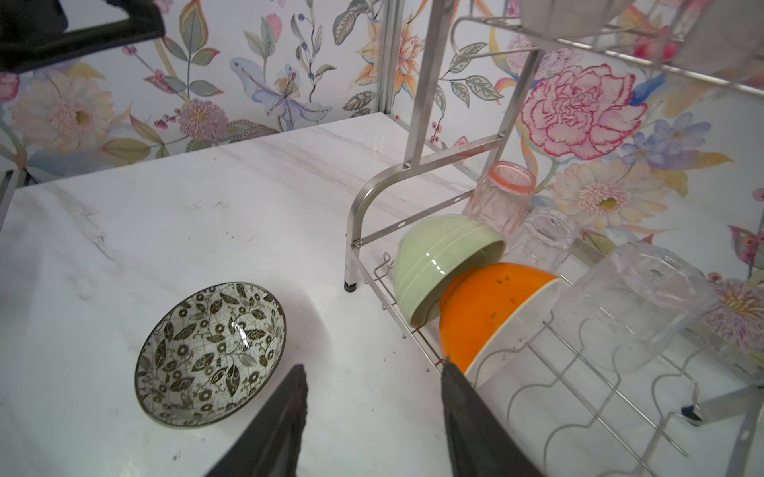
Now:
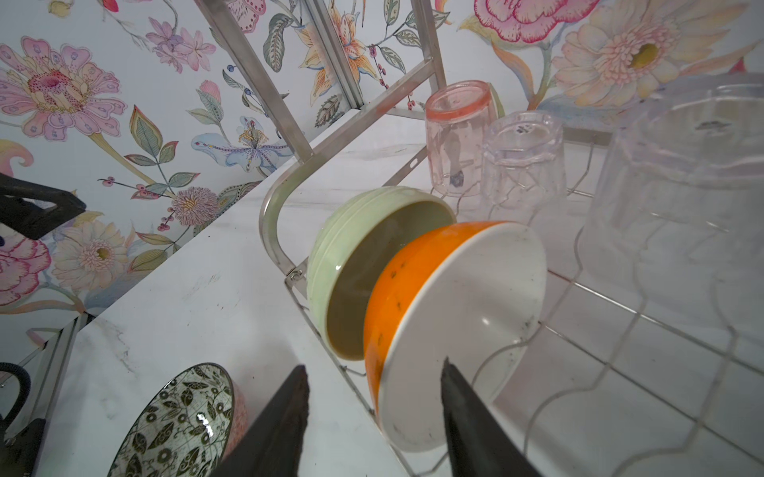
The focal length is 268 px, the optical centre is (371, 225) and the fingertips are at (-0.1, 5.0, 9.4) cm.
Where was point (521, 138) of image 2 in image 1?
[552, 227]
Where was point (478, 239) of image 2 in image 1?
[548, 285]
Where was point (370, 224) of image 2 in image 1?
[474, 249]
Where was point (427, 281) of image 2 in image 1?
[520, 305]
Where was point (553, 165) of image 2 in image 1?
[561, 252]
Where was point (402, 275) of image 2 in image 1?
[488, 292]
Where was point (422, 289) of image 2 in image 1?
[516, 310]
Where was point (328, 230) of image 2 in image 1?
[434, 240]
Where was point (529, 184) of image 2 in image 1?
[540, 256]
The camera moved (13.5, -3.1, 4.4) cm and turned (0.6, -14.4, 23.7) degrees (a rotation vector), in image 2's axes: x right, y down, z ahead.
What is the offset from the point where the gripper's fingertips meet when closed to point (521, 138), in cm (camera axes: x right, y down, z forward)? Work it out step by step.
In image 1: (552, 227)
Lens distortion: small
With the camera's turn undone = (552, 227) rotated by (-0.6, 14.4, -23.7) degrees = (652, 124)
Shift in x = 652 − 521 = 131 px
Pixels from centre = 652 − 371 = 281 px
Depth = (focal length × move right − pixels from centre × move ahead) / shift = (268 × 13.5 − 281 × 4.4) / 131 = (3618 − 1236.4) / 131 = 2381.6 / 131 = 18.2 cm
Right of the camera ≈ 10.2 cm
Down from the camera ≈ -5.6 cm
Offset = (right, down, depth) − fingertips = (10.2, -5.6, 18.2) − (-0.1, 5.0, 9.4) = (10.3, -10.6, 8.8) cm
Between the fingers? no
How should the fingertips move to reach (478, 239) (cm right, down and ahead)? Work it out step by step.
In image 1: (548, 285)
Lens distortion: small
With the camera's turn undone = (548, 285) rotated by (-0.6, 14.4, -23.7) degrees = (679, 192)
Shift in x = 679 − 478 = 201 px
Pixels from centre = 679 − 371 = 308 px
Depth = (focal length × move right − pixels from centre × move ahead) / shift = (268 × 13.5 − 308 × 4.4) / 201 = (3618 − 1355.2) / 201 = 2262.8 / 201 = 11.3 cm
Right of the camera = (x − centre x) × depth / focal length = (478 − 371) × 11.3 / 268 = 4.5 cm
Down from the camera = (y − centre y) × depth / focal length = (239 − 225) × 11.3 / 268 = 0.6 cm
Offset = (right, down, depth) − fingertips = (4.5, 0.6, 11.3) − (-0.1, 5.0, 9.4) = (4.6, -4.4, 1.9) cm
Between the fingers? no
